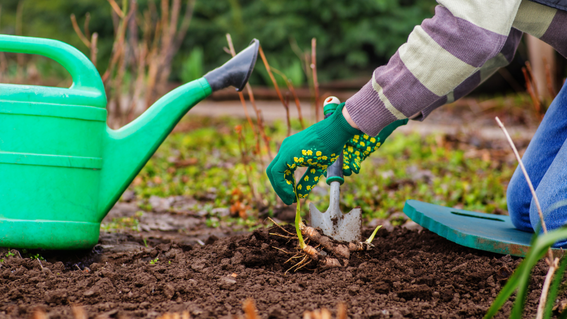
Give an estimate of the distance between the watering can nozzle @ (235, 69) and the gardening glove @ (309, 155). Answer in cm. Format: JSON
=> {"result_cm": 23.2}
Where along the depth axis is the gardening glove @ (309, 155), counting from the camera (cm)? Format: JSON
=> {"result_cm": 87.7}
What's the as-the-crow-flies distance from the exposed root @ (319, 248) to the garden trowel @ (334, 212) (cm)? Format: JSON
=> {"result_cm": 7.0}
